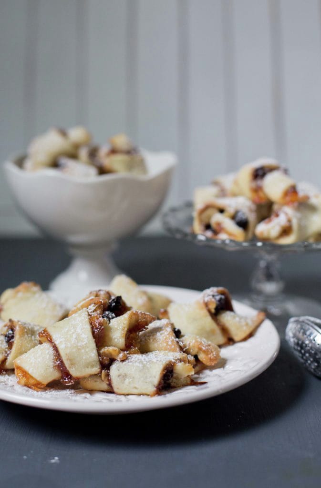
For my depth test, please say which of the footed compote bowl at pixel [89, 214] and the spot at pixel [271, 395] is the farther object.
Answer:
The footed compote bowl at pixel [89, 214].
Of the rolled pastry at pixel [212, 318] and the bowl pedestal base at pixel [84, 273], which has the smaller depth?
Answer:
The rolled pastry.
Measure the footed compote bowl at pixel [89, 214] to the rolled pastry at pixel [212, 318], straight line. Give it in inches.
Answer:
~9.2 in.
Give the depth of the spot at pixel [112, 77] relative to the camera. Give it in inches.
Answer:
~48.3 in.
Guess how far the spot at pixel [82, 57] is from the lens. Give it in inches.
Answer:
~47.8 in.
